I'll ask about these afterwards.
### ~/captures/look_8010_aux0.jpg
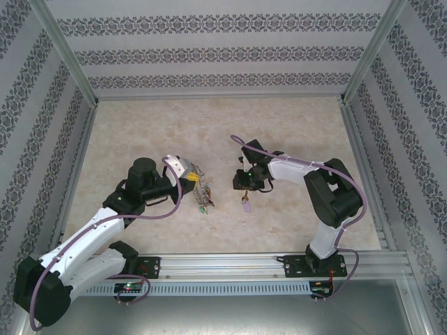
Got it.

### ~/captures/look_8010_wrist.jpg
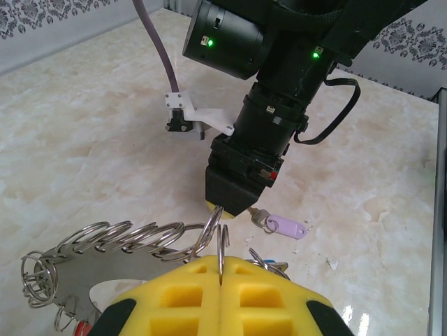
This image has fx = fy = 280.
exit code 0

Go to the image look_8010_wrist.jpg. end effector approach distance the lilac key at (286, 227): 20 cm.
